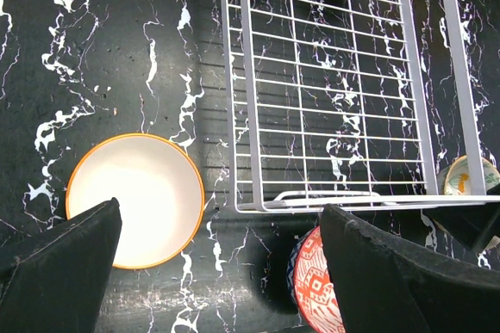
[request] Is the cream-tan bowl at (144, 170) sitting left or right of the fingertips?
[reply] left
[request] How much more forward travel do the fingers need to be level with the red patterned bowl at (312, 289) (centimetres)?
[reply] 5.2
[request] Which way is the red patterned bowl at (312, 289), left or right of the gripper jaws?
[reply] right
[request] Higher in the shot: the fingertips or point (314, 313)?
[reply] The fingertips
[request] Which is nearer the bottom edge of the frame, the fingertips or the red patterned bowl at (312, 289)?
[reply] The red patterned bowl at (312, 289)
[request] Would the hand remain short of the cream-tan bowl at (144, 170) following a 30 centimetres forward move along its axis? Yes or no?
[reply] No
